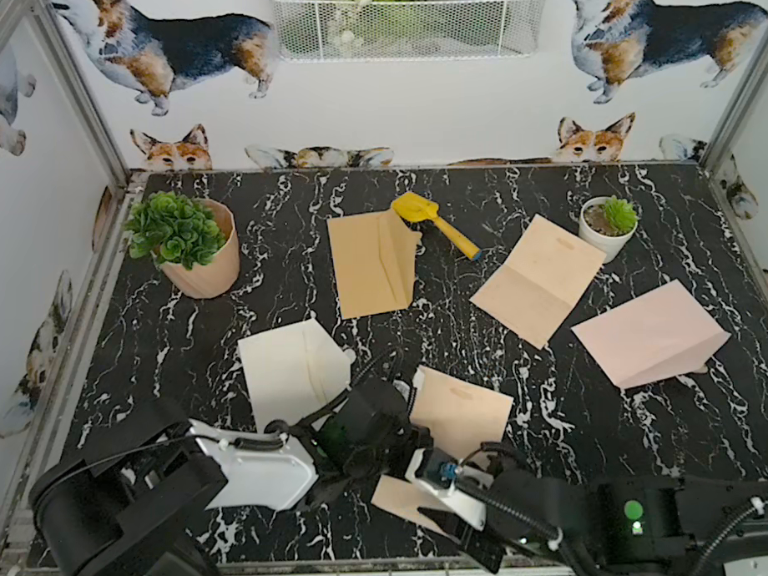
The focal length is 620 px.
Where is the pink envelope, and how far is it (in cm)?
(665, 333), 101.2 cm
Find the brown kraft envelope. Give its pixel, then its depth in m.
(375, 254), 1.105 m
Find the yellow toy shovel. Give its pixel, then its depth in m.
(416, 209), 1.151 m
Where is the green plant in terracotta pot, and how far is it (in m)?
(196, 241), 0.929 m
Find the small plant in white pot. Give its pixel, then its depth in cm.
(610, 221), 102.7 cm
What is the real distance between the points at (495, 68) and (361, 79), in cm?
24.1
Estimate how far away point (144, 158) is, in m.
1.251
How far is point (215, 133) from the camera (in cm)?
122.2
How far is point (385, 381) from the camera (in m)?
0.802
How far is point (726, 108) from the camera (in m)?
1.183
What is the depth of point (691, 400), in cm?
93.2
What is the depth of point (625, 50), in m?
1.092
